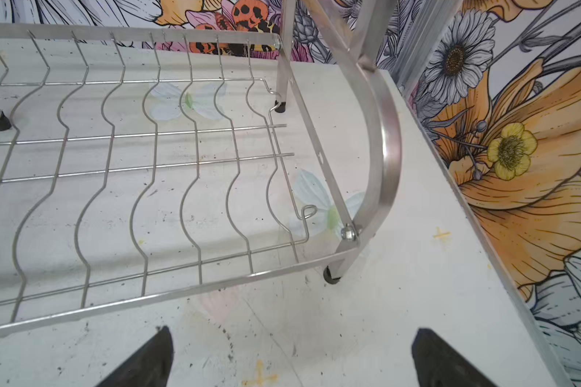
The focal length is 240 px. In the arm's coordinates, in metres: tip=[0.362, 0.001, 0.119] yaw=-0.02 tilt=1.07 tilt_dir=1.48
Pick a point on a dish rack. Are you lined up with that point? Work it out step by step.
Dish rack: at (386, 149)
Going straight down, the gripper lands at: (272, 362)
Gap right in the image ≈ 0.046 m
Gap up in the image ≈ 0.077 m
Image right, in the arm's axes = (cos(yaw), sin(yaw)) = (cos(-0.02), sin(-0.02)) = (1.000, -0.020)
Image up, in the arm's axes = (-sin(yaw), cos(yaw)) = (0.020, 1.000)
Move = gap right * image right + gap up * image up = 0.046 * (1.000, -0.020) + 0.077 * (0.020, 1.000) = (0.048, 0.076) m
New position = tip + move = (0.362, 0.001) + (0.048, 0.076) = (0.410, 0.077) m
Length of the move = sqrt(0.048^2 + 0.076^2) = 0.090 m
Lined up (within 0.02 m)? 0.090 >= 0.02, so no
